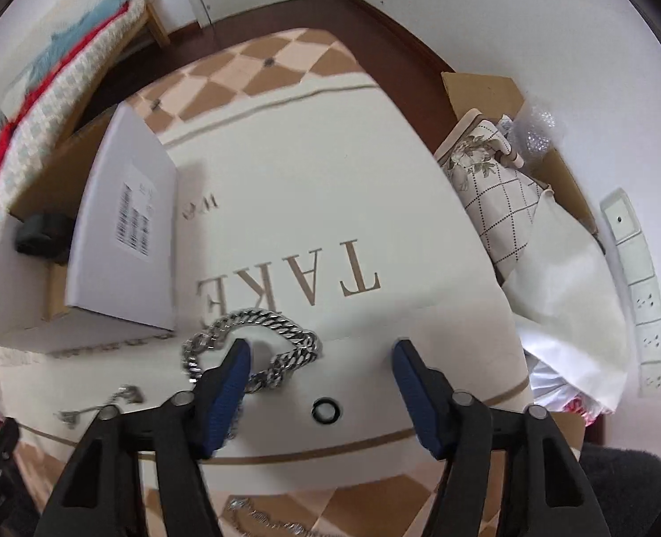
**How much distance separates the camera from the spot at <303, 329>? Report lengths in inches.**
The camera sees the spot at <303, 329> at a depth of 5.0 inches.

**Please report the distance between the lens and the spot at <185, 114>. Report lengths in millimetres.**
Along the camera's viewing axis, the spot at <185, 114> is 186 millimetres out.

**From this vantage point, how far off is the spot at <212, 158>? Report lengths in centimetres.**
Along the camera's viewing axis, the spot at <212, 158> is 16.6 centimetres out.

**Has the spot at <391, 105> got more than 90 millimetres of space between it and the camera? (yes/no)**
yes

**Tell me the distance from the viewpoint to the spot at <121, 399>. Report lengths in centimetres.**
The spot at <121, 399> is at a depth of 12.2 centimetres.

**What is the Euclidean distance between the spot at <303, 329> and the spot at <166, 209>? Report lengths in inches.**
The vector from the spot at <303, 329> to the spot at <166, 209> has a length of 4.4 inches.

